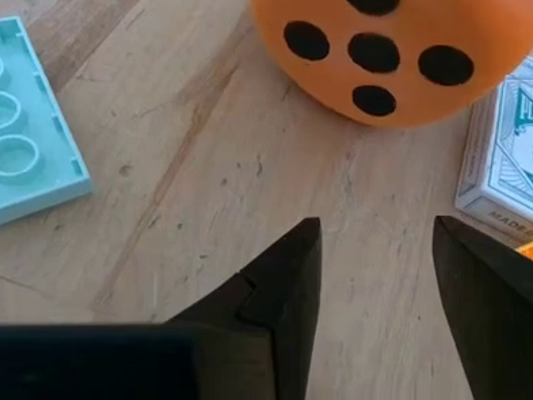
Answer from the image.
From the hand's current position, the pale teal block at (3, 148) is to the left.
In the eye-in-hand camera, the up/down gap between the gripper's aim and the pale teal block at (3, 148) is 15mm up.
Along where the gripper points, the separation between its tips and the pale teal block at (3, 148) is 20mm.
